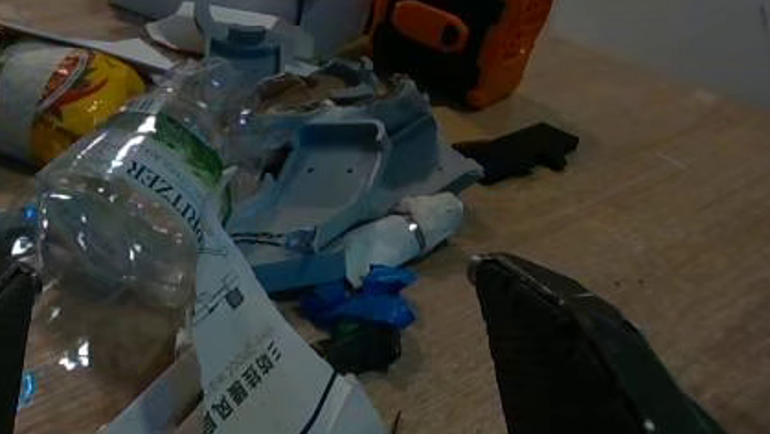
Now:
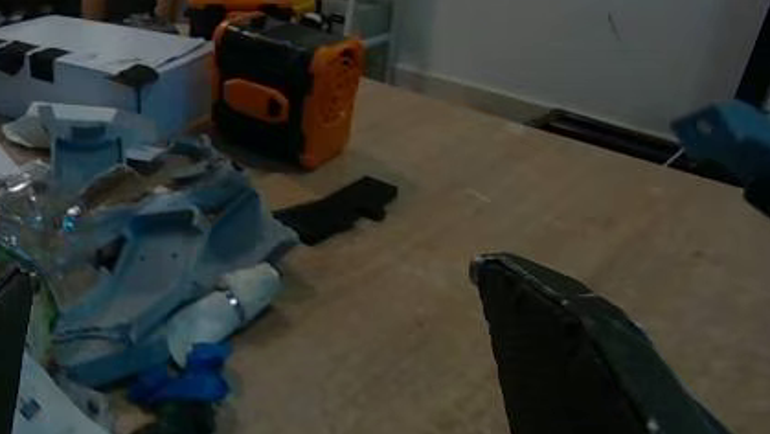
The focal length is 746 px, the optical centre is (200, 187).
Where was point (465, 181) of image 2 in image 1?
[651, 142]
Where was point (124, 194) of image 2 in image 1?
[292, 101]
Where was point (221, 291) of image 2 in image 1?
[400, 215]
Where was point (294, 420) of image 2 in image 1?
[485, 361]
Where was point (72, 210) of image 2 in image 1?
[244, 108]
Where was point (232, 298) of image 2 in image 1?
[412, 224]
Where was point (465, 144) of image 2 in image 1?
[646, 105]
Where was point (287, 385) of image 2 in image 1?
[473, 324]
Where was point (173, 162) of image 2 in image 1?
[328, 83]
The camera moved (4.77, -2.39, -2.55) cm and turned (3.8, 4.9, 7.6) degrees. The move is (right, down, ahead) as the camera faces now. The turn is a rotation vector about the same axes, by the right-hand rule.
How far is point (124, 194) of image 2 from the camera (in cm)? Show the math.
In image 1: (292, 101)
Lens distortion: small
With the camera's turn undone = (292, 101) rotated by (-3.8, -4.9, -7.6) degrees = (219, 144)
Disparity in x = 219 − 124 = 95 px
Pixels from centre = 219 − 200 = 19 px
Depth = (focal length × move right − pixels from centre × move ahead) ÷ disparity = (746 × 4.77 − 19 × (-2.55)) ÷ 95 = (3558.42 − (-48.45)) ÷ 95 = 3606.87 ÷ 95 = 38.0 cm
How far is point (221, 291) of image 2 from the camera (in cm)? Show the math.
In image 1: (400, 215)
Lens distortion: small
With the camera's turn undone = (400, 215) rotated by (-3.8, -4.9, -7.6) degrees = (339, 241)
Disparity in x = 339 − 221 = 118 px
Pixels from centre = 339 − 200 = 139 px
Depth = (focal length × move right − pixels from centre × move ahead) ÷ disparity = (746 × 4.77 − 139 × (-2.55)) ÷ 118 = (3558.42 − (-354.45)) ÷ 118 = 3912.87 ÷ 118 = 33.2 cm
